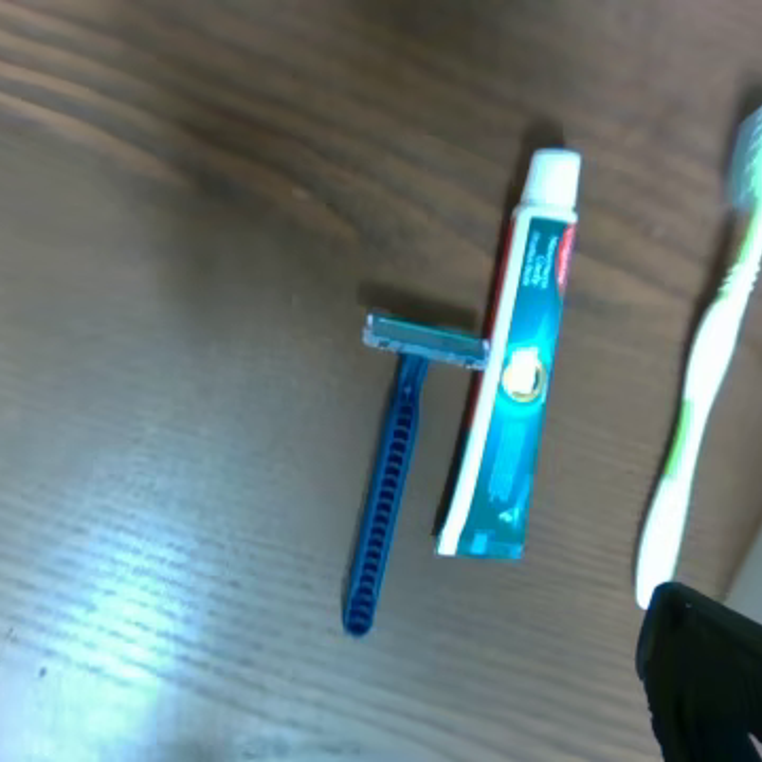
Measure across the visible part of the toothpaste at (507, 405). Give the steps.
Real span ≈ 14.6 cm
Opposite edges: (478, 555), (559, 148)
Span in the image = √((559 − 478)² + (555 − 148)²) = 415 px
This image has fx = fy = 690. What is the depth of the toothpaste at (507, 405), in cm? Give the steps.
Depth = focal length × real span / span in the image = 690 × 14.6 / 415 = 24.3 cm
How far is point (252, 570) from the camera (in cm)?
25.2
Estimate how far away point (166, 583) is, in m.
0.25
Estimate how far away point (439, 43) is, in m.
0.24
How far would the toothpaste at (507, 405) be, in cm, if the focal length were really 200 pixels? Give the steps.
Depth = focal length × real span / span in the image = 200 × 14.6 / 415 = 7.0 cm
